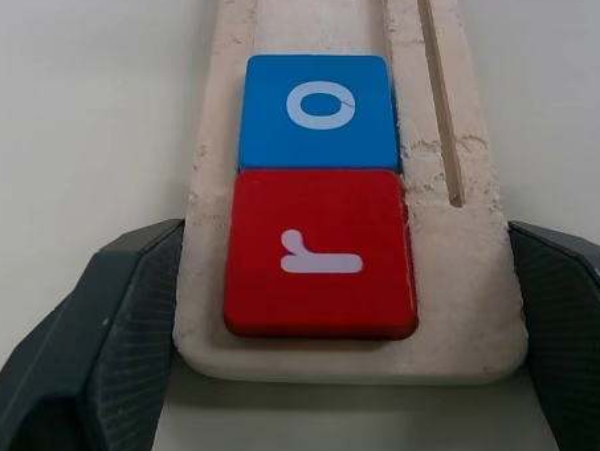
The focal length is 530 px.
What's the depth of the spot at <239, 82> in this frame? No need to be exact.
12 cm
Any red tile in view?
Yes
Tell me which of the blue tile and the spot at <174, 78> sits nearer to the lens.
The blue tile
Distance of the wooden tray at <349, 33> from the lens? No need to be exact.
13 cm
